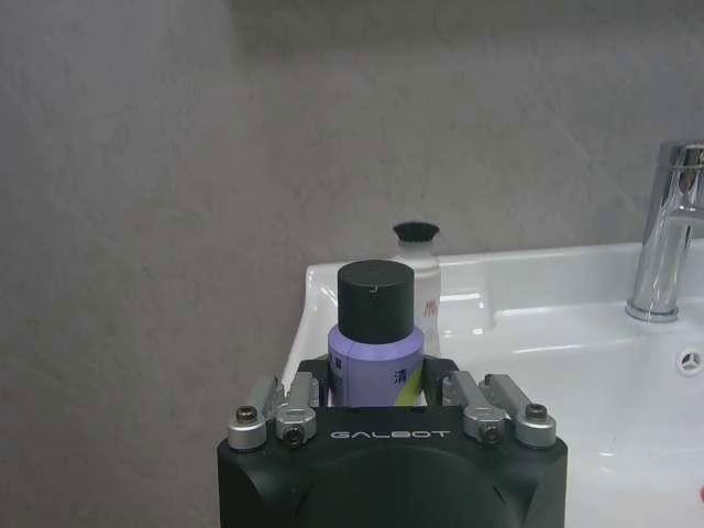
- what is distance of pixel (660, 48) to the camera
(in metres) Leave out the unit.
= 0.48
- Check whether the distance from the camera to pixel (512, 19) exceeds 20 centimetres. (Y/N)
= Y
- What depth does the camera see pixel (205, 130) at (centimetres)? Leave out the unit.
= 50
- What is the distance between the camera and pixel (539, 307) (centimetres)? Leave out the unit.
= 53
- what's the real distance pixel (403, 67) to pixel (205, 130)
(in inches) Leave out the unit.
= 9
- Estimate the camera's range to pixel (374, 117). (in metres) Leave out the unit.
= 0.50
